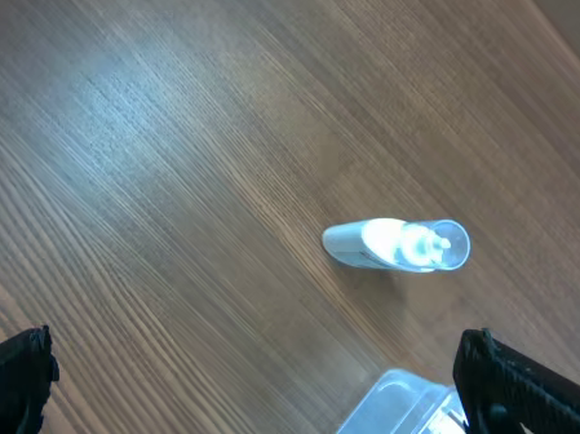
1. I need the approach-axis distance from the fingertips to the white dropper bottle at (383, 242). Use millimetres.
Looks like 171 mm.
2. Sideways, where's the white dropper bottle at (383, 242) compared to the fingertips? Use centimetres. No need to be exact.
I'd say 8 cm right.
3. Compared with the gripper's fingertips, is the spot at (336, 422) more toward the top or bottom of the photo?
The spot at (336, 422) is closer to the bottom edge than the gripper's fingertips.
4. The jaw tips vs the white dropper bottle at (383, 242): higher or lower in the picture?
The jaw tips are lower in the picture.
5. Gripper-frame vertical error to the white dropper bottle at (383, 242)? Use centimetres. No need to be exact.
It's 8 cm down.
